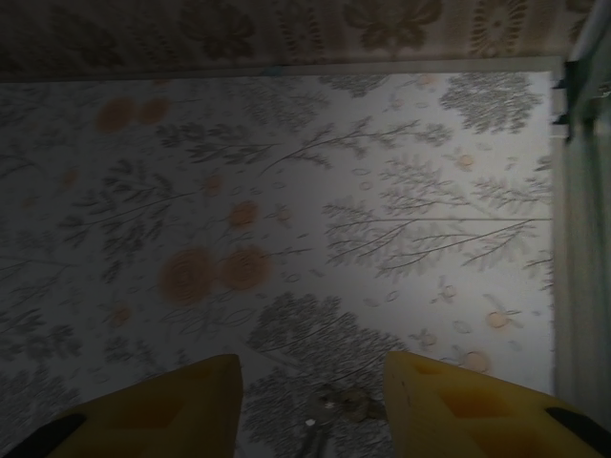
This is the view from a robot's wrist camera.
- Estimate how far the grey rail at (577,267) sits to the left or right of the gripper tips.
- right 14 cm
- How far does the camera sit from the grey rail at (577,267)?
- 19 cm
